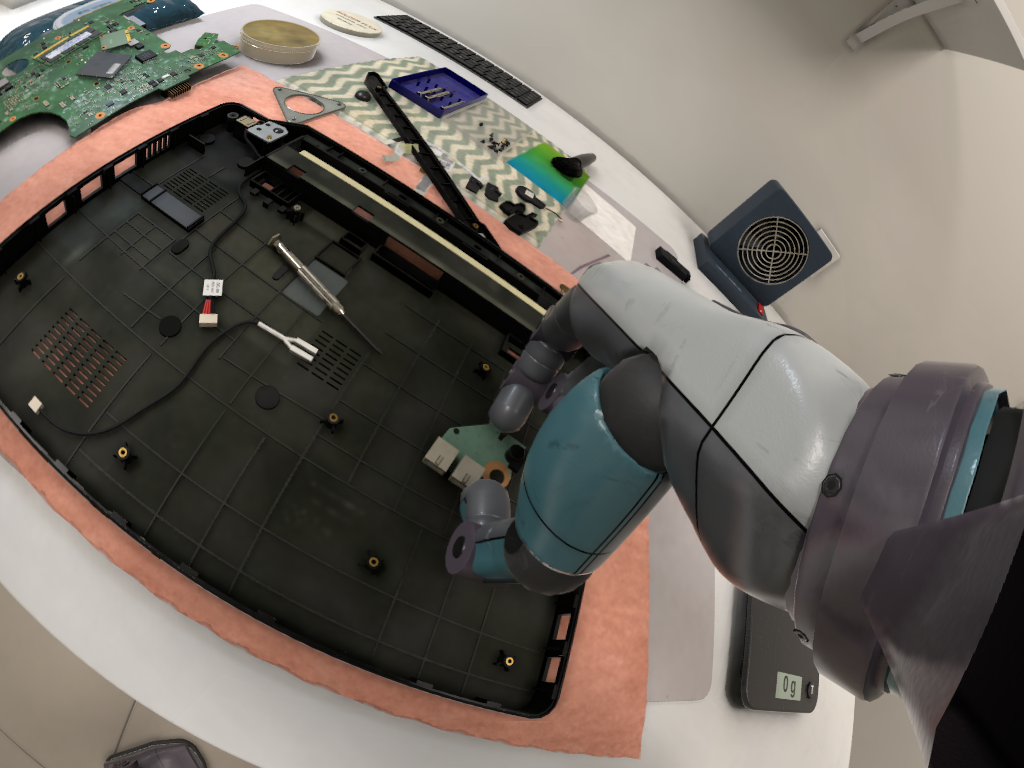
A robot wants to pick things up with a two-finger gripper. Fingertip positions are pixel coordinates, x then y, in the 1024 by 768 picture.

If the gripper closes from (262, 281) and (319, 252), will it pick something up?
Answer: Yes

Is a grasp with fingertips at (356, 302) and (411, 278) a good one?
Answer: No

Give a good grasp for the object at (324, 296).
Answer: [[291, 290], [321, 274]]

